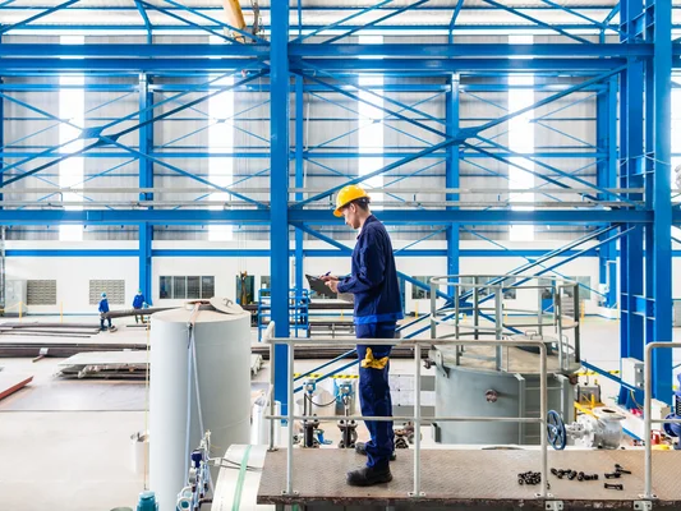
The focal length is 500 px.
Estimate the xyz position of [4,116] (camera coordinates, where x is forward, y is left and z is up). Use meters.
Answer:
(20.69, 14.13, 5.83)

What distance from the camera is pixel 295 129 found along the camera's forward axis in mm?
19353

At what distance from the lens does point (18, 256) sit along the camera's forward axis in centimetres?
2112

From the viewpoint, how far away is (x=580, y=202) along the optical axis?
30.5ft

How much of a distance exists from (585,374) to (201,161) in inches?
635

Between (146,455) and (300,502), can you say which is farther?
(146,455)

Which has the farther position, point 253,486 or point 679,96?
point 679,96

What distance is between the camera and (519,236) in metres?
21.8

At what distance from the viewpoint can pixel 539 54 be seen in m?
8.96

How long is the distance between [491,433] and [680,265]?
63.2 ft

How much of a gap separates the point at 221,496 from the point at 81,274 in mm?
20620

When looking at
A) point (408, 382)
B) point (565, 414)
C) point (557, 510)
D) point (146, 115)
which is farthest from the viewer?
point (146, 115)

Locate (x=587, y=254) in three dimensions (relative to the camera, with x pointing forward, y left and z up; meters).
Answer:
(21.29, -10.36, 0.03)

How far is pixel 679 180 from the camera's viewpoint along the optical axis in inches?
357

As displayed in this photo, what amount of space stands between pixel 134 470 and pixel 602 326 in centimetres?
1835

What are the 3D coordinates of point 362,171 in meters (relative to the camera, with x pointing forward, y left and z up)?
(20.75, -0.89, 3.47)

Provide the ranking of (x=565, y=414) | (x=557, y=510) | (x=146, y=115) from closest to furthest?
(x=557, y=510) → (x=565, y=414) → (x=146, y=115)

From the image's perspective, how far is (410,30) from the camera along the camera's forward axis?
20.3m

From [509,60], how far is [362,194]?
703 centimetres

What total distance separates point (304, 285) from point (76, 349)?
30.4ft

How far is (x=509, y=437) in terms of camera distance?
6.21 meters

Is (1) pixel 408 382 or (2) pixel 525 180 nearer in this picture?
(1) pixel 408 382

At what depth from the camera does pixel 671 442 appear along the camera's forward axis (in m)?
7.16
